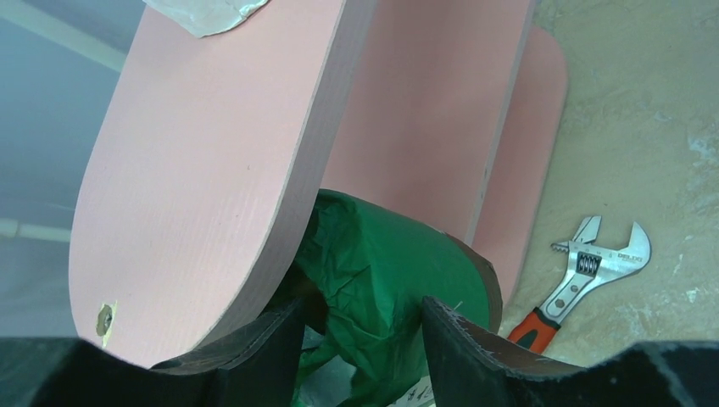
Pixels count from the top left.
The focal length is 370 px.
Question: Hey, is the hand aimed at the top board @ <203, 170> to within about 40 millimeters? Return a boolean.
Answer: false

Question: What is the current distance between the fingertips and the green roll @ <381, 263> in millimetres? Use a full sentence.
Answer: From the end effector fingertips to the green roll @ <381, 263> it is 25 millimeters.

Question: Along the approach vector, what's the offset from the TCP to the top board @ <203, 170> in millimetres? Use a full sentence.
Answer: To be level with the top board @ <203, 170>, the gripper must still advance 35 millimeters.

